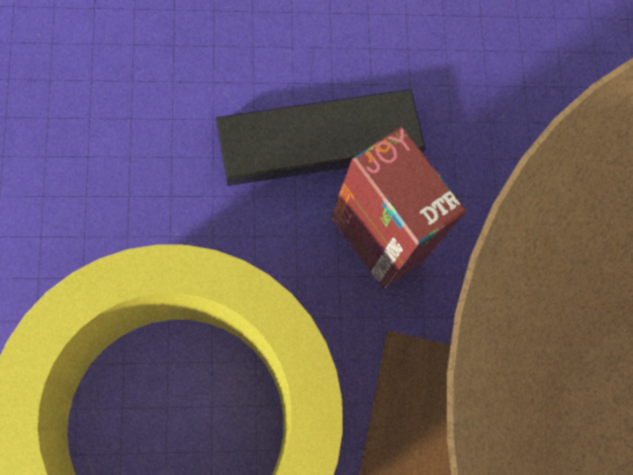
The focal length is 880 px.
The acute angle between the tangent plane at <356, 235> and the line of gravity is 0°.
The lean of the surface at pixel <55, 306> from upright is 90°.
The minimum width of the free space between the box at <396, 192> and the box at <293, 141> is 1.1cm.
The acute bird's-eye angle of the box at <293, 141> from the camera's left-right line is 11°.
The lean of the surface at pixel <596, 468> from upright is 90°.
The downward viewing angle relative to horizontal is 74°.
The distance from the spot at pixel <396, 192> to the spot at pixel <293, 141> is 7.4cm.
